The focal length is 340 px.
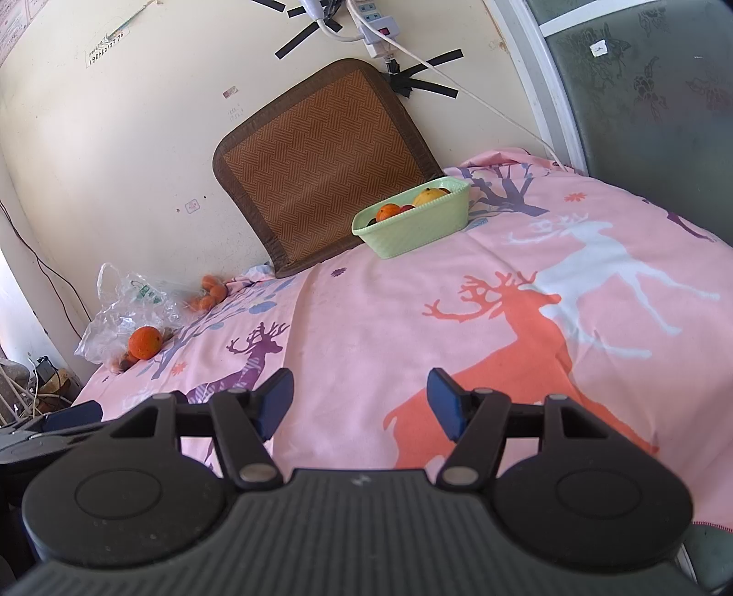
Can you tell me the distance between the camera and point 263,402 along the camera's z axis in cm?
9.6

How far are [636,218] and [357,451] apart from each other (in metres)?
0.344

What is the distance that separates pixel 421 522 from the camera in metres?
0.043

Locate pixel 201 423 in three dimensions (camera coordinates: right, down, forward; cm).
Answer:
(-4.4, 3.6, 8.3)

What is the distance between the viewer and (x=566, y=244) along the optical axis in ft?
0.935

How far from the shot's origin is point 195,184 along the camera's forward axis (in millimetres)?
655

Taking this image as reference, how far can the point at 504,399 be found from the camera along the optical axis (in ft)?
0.291

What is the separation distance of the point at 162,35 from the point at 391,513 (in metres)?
0.877

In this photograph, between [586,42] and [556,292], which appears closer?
[556,292]

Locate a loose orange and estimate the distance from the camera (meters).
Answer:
[144, 343], 0.556 meters

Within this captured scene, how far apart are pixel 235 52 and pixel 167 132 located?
0.227 m

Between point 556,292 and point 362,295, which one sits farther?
point 362,295

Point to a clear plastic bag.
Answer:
[124,303]

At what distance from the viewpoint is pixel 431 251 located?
1.348ft

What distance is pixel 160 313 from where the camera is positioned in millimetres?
642

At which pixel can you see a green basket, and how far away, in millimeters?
[412,232], 435 millimeters

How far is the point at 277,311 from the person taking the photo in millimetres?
471

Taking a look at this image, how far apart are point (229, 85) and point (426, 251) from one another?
1.737 feet

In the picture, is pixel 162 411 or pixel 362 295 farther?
pixel 362 295

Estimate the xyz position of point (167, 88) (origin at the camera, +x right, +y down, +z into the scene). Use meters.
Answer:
(-0.415, -0.447, 0.557)
